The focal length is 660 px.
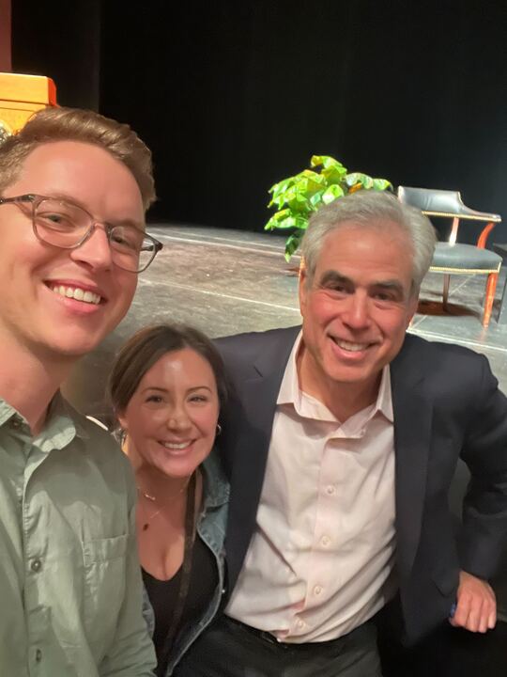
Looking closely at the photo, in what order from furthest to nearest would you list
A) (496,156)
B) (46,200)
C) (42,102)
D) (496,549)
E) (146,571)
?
(496,156) → (42,102) → (496,549) → (146,571) → (46,200)

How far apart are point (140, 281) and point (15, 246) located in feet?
16.9

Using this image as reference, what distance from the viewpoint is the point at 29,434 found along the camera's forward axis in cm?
85

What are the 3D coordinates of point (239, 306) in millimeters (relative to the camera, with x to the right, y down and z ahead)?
(-109, -259, 5262)

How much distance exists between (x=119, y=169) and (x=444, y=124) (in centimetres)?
877

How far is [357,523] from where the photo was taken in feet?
4.66

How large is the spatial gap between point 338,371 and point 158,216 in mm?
10656

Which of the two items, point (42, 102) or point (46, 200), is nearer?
point (46, 200)

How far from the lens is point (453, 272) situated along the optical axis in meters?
5.15

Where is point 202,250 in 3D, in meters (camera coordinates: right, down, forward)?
(-0.63, -1.08, 8.09)

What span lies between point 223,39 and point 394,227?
32.1ft

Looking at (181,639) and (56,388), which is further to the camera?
(181,639)

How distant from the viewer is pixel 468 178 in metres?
8.87

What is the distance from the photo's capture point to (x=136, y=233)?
90 centimetres

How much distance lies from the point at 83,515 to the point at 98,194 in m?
0.44

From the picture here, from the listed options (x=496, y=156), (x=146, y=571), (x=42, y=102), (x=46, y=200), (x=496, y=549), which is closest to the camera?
(x=46, y=200)

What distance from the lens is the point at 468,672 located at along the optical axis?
4.69 ft

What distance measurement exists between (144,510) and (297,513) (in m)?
0.33

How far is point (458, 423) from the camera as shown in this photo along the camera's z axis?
4.82ft

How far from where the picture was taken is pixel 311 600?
140cm

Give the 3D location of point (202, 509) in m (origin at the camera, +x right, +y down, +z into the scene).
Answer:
(-0.11, 0.37, 1.42)

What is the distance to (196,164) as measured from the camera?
444 inches

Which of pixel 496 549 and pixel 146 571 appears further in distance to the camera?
pixel 496 549
